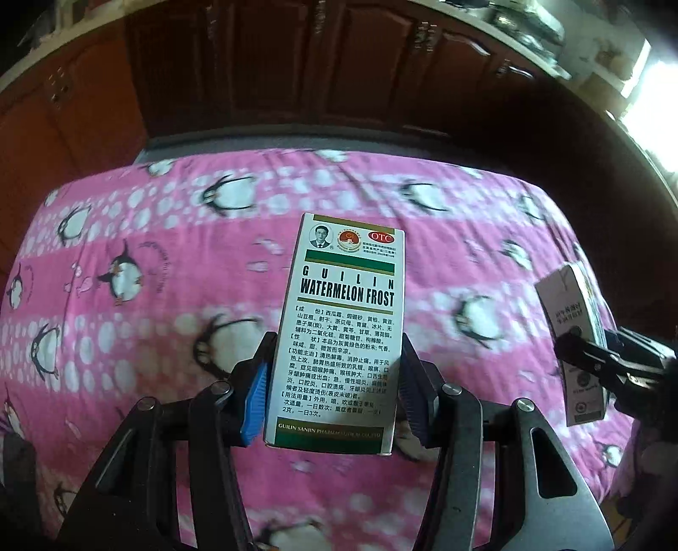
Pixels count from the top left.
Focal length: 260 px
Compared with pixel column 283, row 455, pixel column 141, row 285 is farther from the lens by 30 mm.
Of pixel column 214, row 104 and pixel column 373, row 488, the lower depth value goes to pixel column 373, row 488.
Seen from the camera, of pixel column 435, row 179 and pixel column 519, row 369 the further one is pixel column 435, row 179.
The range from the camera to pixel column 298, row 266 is 111 mm.
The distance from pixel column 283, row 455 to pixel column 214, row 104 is 1209 mm.
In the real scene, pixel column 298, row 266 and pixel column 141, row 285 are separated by 144 mm, point to point.
